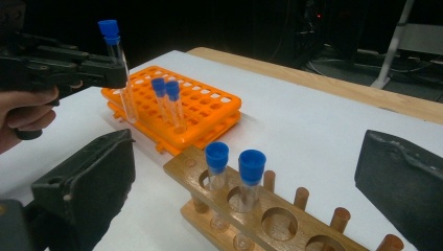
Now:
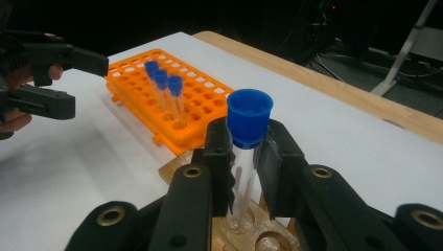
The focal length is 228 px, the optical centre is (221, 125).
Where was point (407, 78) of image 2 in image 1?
[400, 74]
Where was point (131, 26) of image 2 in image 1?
[126, 52]
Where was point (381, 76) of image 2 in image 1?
[375, 75]
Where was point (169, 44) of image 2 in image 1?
[165, 61]
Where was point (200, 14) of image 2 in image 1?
[191, 34]
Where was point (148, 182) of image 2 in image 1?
[155, 188]
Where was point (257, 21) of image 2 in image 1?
[247, 35]
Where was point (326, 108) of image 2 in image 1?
[320, 102]
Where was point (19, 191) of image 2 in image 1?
hidden
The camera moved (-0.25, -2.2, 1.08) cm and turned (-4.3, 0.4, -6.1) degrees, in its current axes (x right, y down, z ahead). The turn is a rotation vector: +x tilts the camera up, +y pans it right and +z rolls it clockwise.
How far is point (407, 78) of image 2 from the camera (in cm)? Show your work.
Match in image 1: (400, 74)
Lens distortion: small
With the camera's turn undone = (400, 74) rotated by (4.3, -0.4, 6.1) degrees = (406, 76)
Shift in y = 76 - 78 = -2 px, too small to triangulate
Depth ≈ 156.5 cm
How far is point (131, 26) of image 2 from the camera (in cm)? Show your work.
Match in image 1: (126, 52)
Lens distortion: small
With the camera's turn undone = (126, 52) rotated by (4.3, -0.4, 6.1) degrees = (131, 22)
Shift in y = 22 - 26 = -4 px, too small to triangulate
Depth ≈ 115.3 cm
